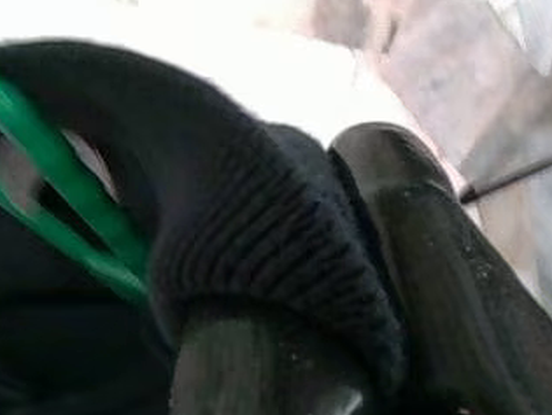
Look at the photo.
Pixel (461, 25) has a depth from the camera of 126.3 cm.
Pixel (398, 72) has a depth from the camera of 116.4 cm.
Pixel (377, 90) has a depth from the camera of 113.7 cm.
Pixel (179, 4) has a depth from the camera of 94.5 cm.
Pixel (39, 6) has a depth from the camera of 84.1 cm.
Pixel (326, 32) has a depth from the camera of 108.4 cm.
